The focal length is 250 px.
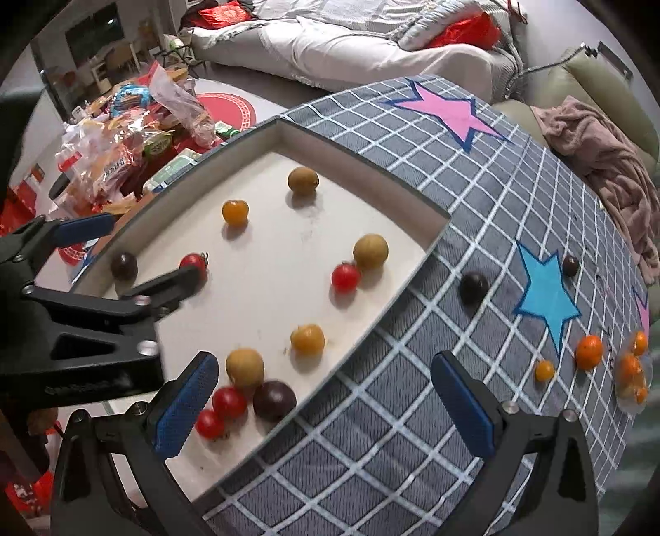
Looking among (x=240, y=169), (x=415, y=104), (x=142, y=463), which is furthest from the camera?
(x=415, y=104)

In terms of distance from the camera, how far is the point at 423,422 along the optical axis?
0.496 feet

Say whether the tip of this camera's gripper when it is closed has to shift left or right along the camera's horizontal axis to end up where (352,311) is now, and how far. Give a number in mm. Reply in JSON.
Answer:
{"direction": "right", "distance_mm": 20}

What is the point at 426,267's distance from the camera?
0.199 meters

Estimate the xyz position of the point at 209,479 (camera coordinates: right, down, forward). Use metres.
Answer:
(-0.083, 0.143, 0.128)

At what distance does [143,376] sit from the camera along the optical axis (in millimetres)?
65

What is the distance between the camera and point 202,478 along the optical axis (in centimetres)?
12.7

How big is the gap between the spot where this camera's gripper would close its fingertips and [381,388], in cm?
6.2

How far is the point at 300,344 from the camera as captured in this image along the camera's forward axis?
0.156 metres

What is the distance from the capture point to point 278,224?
8.27 inches

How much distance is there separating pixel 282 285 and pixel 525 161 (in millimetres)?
422

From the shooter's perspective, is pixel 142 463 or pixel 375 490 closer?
pixel 142 463

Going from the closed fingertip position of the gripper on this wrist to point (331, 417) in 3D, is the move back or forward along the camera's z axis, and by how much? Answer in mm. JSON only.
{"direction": "forward", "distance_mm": 25}

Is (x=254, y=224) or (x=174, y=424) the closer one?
(x=174, y=424)

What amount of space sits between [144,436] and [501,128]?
57.2 cm

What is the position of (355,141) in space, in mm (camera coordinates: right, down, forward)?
(37, -166, 265)

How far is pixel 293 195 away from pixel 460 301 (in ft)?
0.569

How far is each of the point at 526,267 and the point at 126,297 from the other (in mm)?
316

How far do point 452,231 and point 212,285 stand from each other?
21.7cm

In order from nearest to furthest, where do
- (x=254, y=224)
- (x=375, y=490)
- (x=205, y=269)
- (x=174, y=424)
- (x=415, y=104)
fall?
(x=174, y=424), (x=375, y=490), (x=205, y=269), (x=254, y=224), (x=415, y=104)

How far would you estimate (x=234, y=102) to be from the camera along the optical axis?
0.651m

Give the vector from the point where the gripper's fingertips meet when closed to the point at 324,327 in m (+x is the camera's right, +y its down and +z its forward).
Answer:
(-0.001, -0.004, 0.047)

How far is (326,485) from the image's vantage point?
0.133 m

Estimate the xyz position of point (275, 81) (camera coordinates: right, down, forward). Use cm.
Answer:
(-33.4, -138.0, 132.3)

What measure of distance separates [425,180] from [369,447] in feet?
0.832

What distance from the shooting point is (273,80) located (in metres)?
1.331

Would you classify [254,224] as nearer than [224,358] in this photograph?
No
